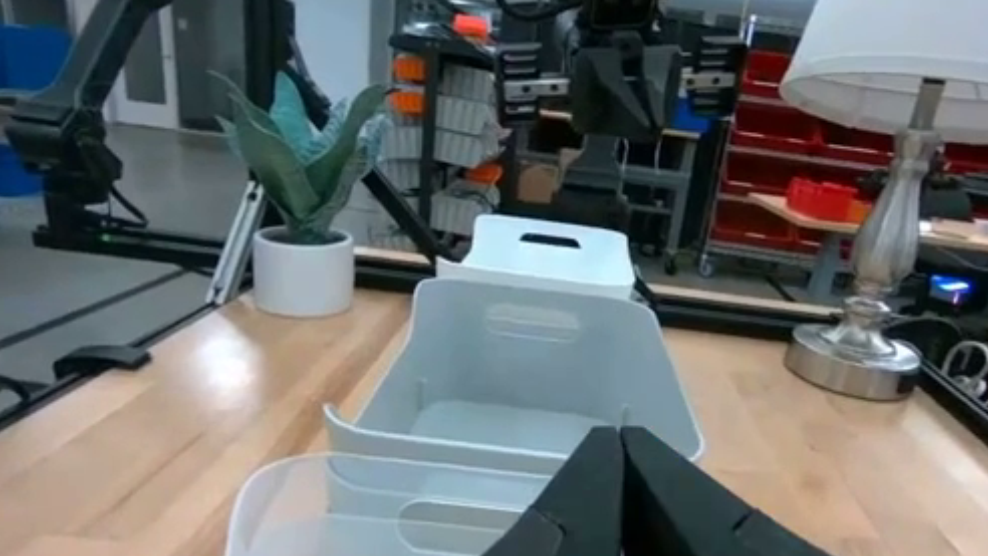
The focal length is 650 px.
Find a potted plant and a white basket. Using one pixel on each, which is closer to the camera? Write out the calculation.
Potted plant: pixel (306, 163), depth: about 58.6 cm
White basket: pixel (531, 253), depth: about 51.6 cm
Comparison: 51.6 < 58.6
Closer: white basket
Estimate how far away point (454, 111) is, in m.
2.434
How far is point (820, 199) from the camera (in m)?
2.424
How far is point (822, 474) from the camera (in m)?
0.469
